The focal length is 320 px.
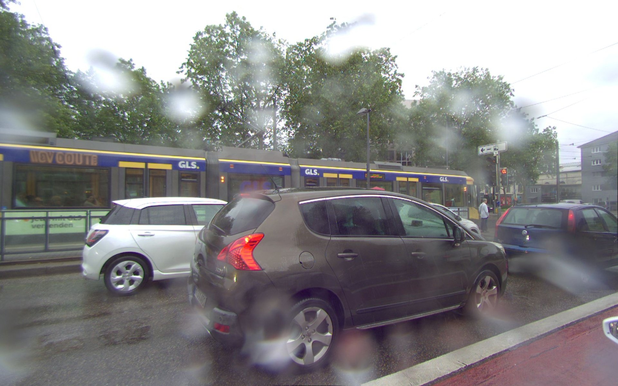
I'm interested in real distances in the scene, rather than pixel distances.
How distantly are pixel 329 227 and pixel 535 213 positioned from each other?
5234mm

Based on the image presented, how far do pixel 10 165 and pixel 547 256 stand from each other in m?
15.0

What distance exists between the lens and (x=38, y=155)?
897 cm

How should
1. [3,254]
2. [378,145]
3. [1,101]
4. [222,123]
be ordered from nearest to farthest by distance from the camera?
[3,254], [1,101], [222,123], [378,145]

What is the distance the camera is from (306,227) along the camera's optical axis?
282 cm

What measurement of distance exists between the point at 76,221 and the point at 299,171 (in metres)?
7.72

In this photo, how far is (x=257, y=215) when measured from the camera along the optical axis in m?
2.47

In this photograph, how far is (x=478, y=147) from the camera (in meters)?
16.7

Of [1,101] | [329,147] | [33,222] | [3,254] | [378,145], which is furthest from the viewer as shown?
[378,145]

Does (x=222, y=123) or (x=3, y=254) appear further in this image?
(x=222, y=123)

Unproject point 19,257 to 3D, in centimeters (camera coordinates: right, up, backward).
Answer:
(-600, -123, -651)

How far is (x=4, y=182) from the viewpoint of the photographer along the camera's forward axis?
28.5 feet

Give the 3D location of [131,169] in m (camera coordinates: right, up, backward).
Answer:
(-5.76, 0.80, -10.15)

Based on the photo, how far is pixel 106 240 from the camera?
4.70 metres

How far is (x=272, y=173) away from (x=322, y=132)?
2220cm

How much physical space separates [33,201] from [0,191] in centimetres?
77

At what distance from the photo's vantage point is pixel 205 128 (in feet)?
105

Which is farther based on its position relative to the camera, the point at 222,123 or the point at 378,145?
the point at 378,145

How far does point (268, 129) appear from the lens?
41230 millimetres

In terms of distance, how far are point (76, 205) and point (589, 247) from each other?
40.8 feet

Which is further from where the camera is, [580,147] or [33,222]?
[580,147]

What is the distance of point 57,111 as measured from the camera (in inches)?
1090

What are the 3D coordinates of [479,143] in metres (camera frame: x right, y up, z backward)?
(8.83, 2.60, -16.66)
